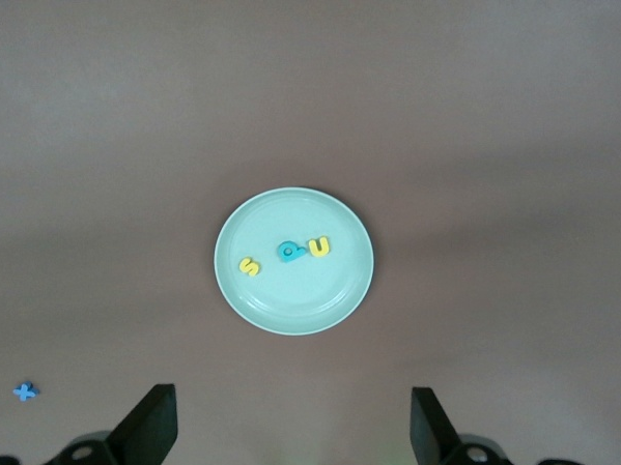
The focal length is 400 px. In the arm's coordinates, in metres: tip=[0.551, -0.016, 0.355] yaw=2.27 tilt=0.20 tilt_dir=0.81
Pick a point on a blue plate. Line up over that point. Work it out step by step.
Blue plate: pixel (294, 258)
Spot straight below the gripper: (305, 211)
Offset right in the picture ≈ -0.015 m
Offset up in the picture ≈ -0.059 m
Picture right, in the arm's axes = (cos(yaw), sin(yaw)) = (cos(2.27), sin(2.27)) = (-0.644, 0.765)
Picture up, in the arm's axes = (-sin(yaw), cos(yaw)) = (-0.765, -0.644)
Move = offset right × picture right + offset up × picture up = -0.015 × (-0.644, 0.765) + (-0.059) × (-0.765, -0.644) = (0.055, 0.027) m
New position = tip + move = (0.551, -0.016) + (0.055, 0.027) = (0.606, 0.011) m
Length of the move = √(0.055² + 0.027²) = 0.061 m
Lined up already (within 0.02 m)? 0.061 ≥ 0.02, so no
